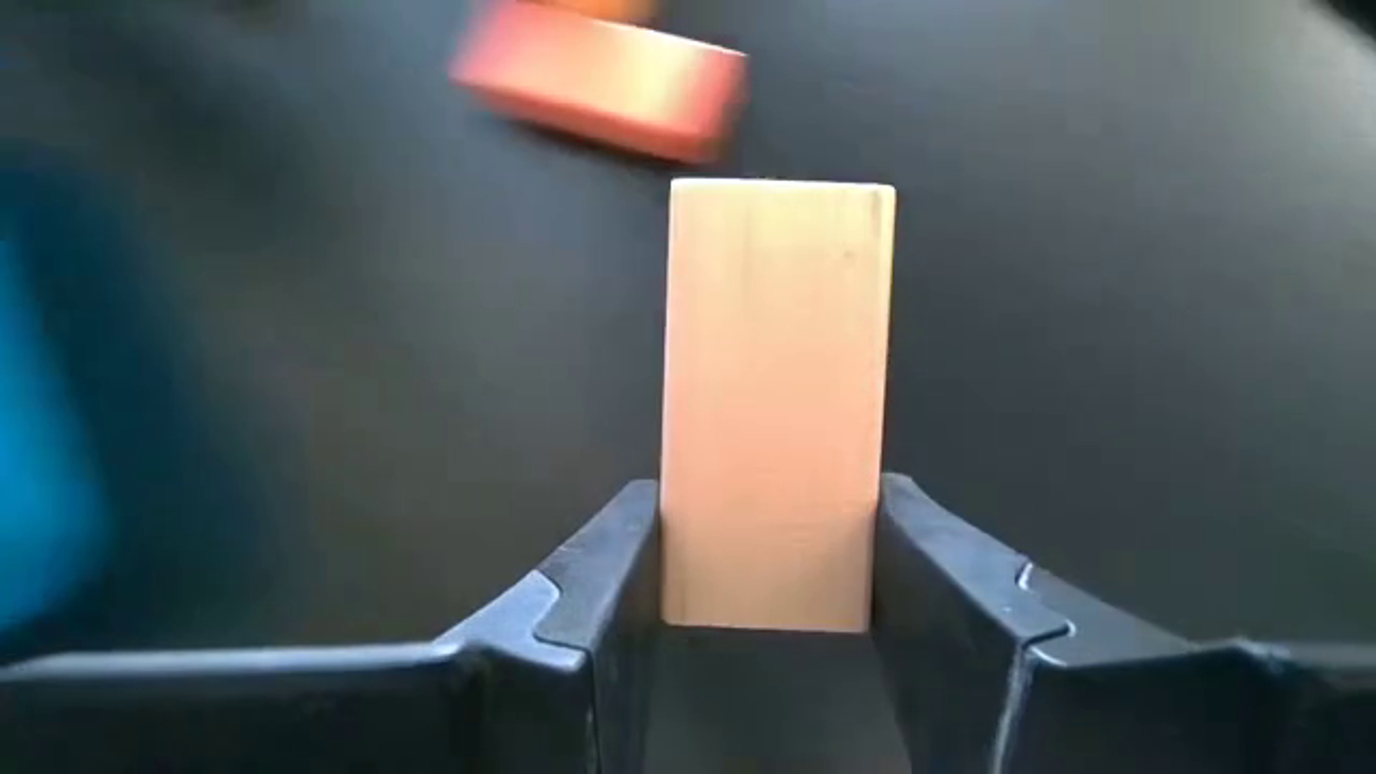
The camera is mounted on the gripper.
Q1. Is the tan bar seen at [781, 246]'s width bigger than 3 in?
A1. No

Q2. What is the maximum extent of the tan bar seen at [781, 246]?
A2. Around 2.6 in, longest side.

